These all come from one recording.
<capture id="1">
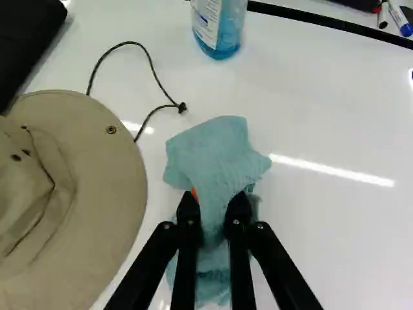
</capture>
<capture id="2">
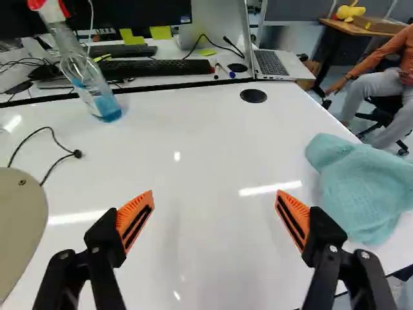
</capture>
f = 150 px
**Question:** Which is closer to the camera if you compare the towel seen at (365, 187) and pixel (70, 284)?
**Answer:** Pixel (70, 284).

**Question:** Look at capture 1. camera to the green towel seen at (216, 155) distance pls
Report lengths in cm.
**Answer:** 14.2 centimetres.

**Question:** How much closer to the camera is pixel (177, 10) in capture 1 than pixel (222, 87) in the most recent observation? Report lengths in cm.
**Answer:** 23.6 centimetres.

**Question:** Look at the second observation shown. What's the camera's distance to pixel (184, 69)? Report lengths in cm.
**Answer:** 58.7 centimetres.

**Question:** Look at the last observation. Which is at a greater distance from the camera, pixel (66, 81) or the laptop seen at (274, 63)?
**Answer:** The laptop seen at (274, 63).

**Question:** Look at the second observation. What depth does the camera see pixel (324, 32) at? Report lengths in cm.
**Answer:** 224.4 centimetres.

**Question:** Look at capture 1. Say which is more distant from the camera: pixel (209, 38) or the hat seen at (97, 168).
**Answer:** Pixel (209, 38).

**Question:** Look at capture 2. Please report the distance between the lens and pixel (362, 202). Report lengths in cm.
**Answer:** 22.8 centimetres.

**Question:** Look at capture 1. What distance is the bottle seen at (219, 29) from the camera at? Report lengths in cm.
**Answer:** 22.8 centimetres.

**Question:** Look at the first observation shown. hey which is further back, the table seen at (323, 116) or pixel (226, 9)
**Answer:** The table seen at (323, 116).

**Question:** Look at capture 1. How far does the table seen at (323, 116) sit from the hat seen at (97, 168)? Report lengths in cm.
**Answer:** 34.8 centimetres.

